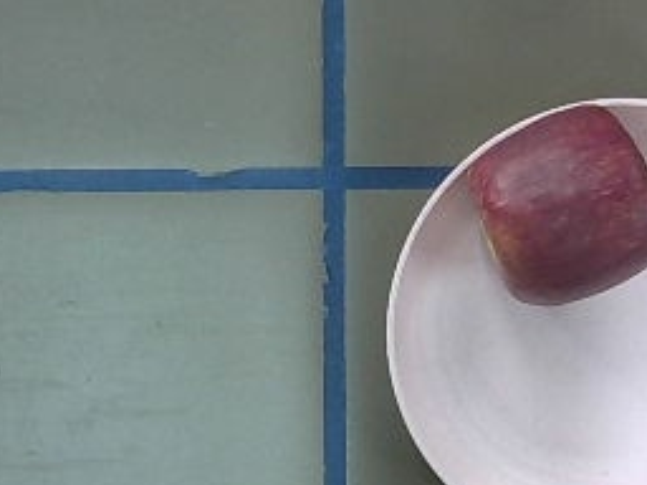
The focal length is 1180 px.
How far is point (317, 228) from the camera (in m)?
0.523
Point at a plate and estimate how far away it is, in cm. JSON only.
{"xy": [635, 438], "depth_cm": 52.8}
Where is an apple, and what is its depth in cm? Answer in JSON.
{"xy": [572, 200], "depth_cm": 44.5}
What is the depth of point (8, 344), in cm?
52.8
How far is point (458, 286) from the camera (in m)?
0.516
